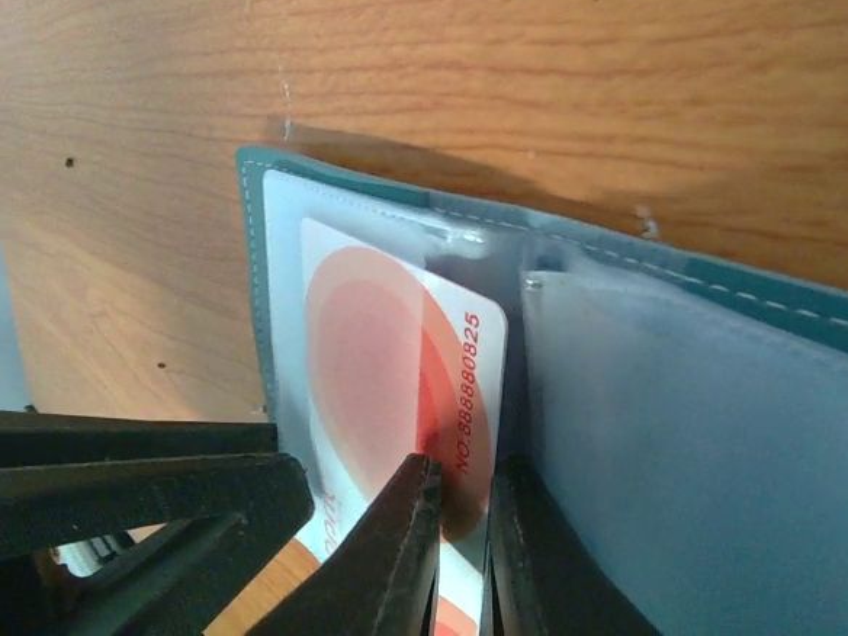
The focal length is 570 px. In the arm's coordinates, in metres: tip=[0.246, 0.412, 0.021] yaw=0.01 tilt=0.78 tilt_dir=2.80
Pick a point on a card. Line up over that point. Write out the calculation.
Card: at (381, 362)
Where the gripper would land: (472, 478)
Gap right in the image: about -0.018 m
Gap up in the image: about 0.017 m
Image right, in the arm's axes = (cos(yaw), sin(yaw)) = (cos(0.01), sin(0.01)) = (1.000, 0.010)
Image up, in the arm's axes = (-sin(yaw), cos(yaw)) = (-0.010, 1.000)
Move = gap right * image right + gap up * image up = -0.018 * (1.000, 0.010) + 0.017 * (-0.010, 1.000) = (-0.018, 0.017) m
Target = tip + move = (0.246, 0.412) + (-0.018, 0.017) = (0.228, 0.429) m
Distance to move = sqrt((-0.018)^2 + 0.017^2) = 0.025 m
Lined up before the move (within 0.02 m)? 0.025 >= 0.02, so no
